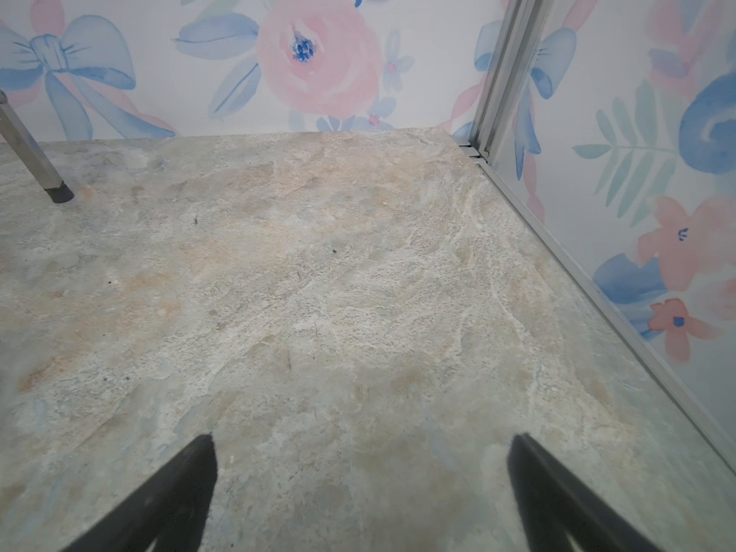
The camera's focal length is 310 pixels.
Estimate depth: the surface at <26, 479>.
About 14.6 cm
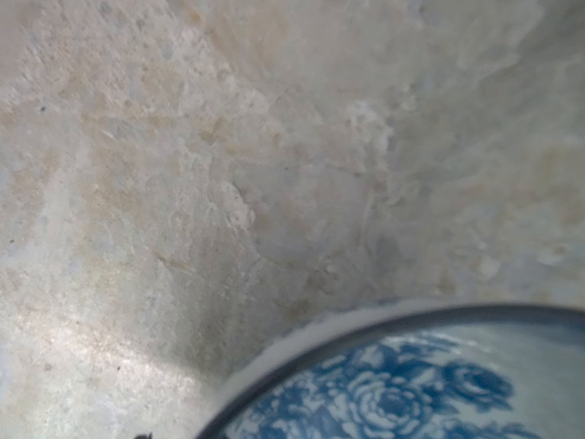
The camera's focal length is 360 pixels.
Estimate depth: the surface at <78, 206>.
About 10.0 cm
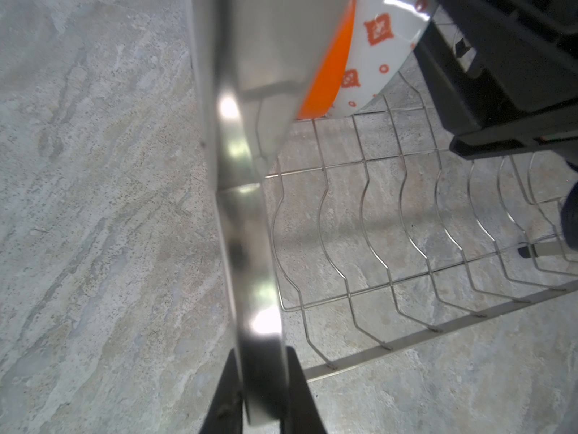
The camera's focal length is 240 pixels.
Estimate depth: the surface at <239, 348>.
About 6.4 cm
